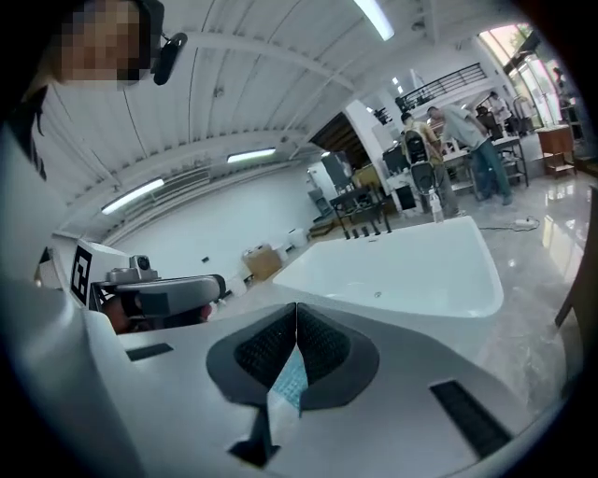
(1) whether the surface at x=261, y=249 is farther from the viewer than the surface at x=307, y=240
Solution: no
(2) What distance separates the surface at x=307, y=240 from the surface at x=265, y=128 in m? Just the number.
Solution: 3.17
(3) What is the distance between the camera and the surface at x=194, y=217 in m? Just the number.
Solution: 3.03
